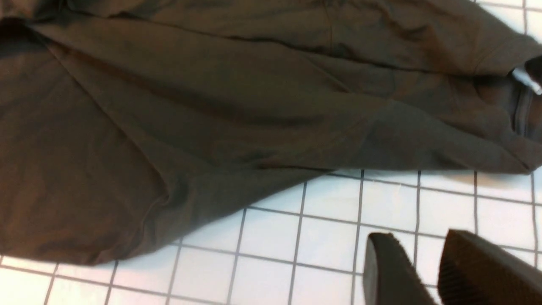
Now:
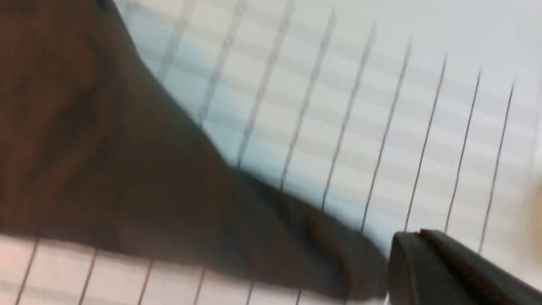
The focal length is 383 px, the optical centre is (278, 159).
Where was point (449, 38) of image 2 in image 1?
out of view
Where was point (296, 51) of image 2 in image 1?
out of view
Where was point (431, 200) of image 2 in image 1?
out of view
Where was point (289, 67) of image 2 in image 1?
out of view
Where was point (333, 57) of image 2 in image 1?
out of view
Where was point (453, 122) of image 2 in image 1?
out of view
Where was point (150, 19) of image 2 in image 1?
out of view
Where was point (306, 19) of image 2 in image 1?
out of view
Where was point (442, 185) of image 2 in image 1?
out of view
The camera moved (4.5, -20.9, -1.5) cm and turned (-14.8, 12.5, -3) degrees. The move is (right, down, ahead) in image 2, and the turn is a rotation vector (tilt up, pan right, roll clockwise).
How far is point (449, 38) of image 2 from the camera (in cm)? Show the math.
In image 1: out of view, so can't triangulate
Estimated depth ≈ 40.2 cm
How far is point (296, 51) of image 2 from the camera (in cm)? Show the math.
In image 1: out of view, so can't triangulate
Estimated depth ≈ 36.9 cm
